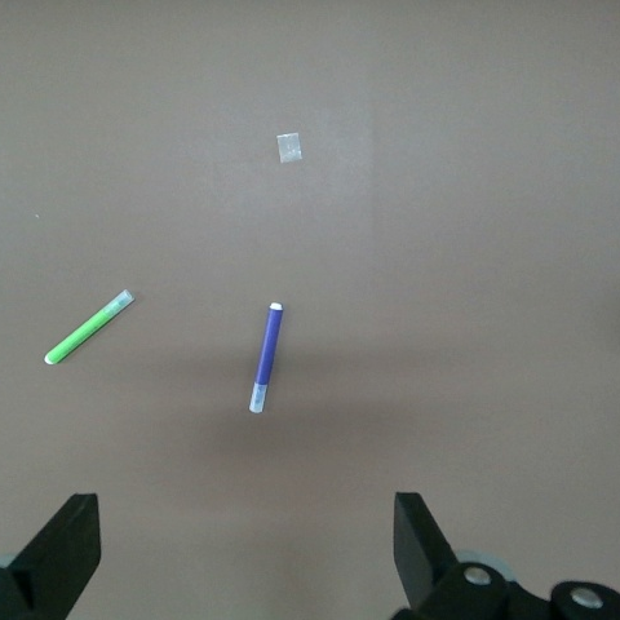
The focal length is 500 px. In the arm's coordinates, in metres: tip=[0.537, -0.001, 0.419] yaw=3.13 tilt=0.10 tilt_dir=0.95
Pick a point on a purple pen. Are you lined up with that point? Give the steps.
Purple pen: pixel (273, 322)
Going straight down, the gripper lands at: (292, 305)
Error right in the image ~ -0.022 m
Error up in the image ~ -0.017 m
Image right, in the arm's axes = (cos(yaw), sin(yaw)) = (cos(3.13), sin(3.13)) = (-1.000, 0.012)
Image up, in the arm's axes = (-sin(yaw), cos(yaw)) = (-0.012, -1.000)
Move = error right * image right + error up * image up = -0.022 * (-1.000, 0.012) + (-0.017) * (-0.012, -1.000) = (0.022, 0.017) m
Target = tip + move = (0.537, -0.001) + (0.022, 0.017) = (0.559, 0.016) m
Length of the move = sqrt(0.022**2 + 0.017**2) = 0.028 m
Lined up (within 0.02 m)? 0.028 >= 0.02, so no
